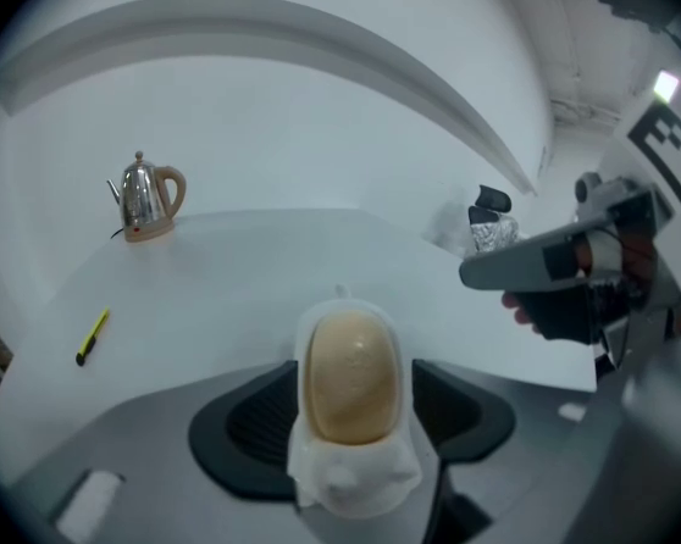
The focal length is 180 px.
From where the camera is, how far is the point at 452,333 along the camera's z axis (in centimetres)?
22.4

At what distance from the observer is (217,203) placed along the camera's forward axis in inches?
22.85

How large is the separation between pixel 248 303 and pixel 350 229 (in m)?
0.39

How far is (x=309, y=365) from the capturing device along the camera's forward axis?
84 mm

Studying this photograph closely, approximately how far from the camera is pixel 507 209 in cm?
97.8

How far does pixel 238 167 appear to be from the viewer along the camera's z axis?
553 millimetres

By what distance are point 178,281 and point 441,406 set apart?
34.9 centimetres

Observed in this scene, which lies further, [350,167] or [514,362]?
[350,167]

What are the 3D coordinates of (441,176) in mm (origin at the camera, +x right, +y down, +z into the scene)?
(635, -618, 1005)

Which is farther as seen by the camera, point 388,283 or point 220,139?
point 220,139

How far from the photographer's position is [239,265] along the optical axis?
30.1 centimetres

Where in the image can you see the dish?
(355, 487)

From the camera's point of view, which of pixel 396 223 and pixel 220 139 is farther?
pixel 396 223

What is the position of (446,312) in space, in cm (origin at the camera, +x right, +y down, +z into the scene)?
(16.5, 6.4, 25.8)

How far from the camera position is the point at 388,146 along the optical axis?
75.8 centimetres

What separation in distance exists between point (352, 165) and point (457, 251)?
1143mm

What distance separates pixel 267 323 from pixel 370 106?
88.7cm

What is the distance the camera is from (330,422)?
72 millimetres

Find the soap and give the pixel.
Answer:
[353,378]
